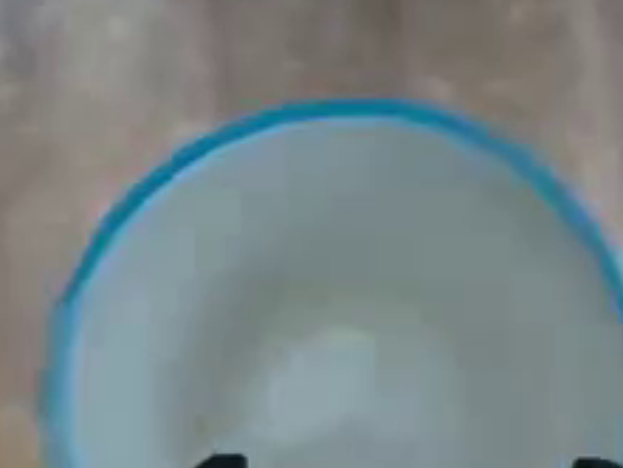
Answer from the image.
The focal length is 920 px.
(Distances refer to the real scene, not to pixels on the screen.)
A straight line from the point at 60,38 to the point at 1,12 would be 0.7 inches long.
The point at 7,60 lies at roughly 10.0 inches from the camera.
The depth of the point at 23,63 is 9.9 inches.
